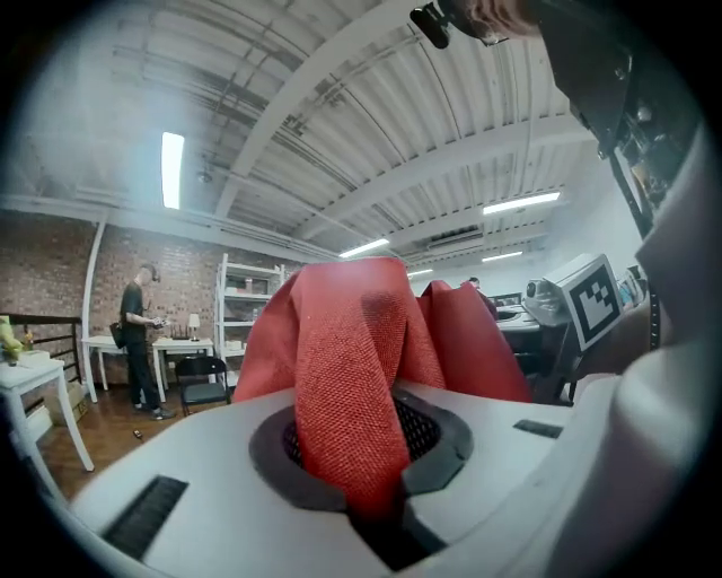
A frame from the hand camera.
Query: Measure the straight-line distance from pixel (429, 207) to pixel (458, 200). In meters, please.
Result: 0.56
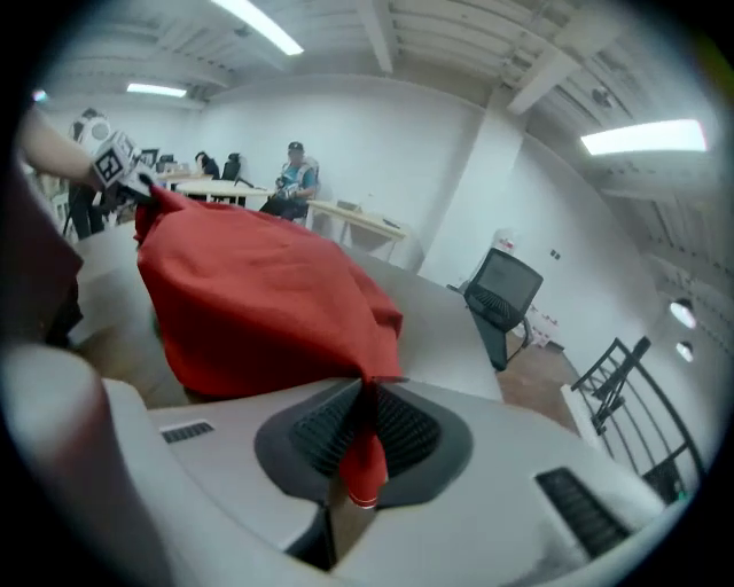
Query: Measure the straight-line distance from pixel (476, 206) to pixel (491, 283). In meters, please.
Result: 1.22
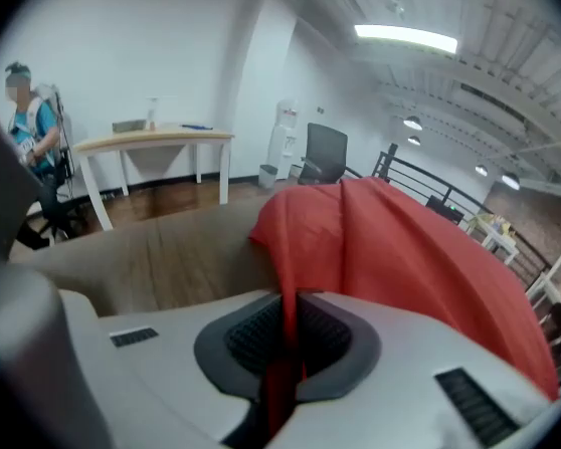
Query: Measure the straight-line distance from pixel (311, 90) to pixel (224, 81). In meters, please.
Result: 1.61
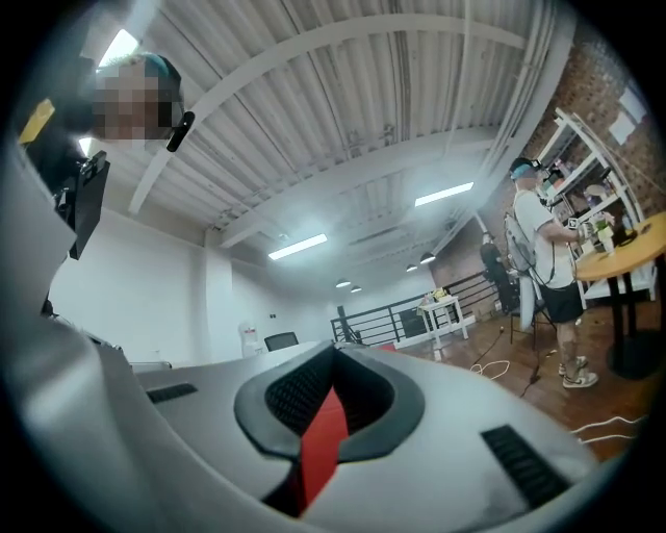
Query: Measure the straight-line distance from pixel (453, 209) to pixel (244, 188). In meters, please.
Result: 4.80
